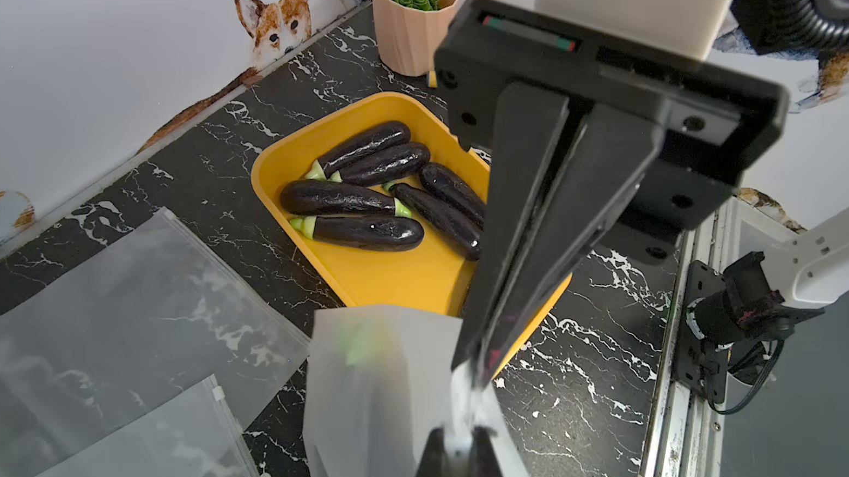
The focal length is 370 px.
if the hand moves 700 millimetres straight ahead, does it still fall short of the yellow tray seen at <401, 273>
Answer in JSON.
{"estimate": false}
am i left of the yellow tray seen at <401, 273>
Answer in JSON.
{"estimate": false}
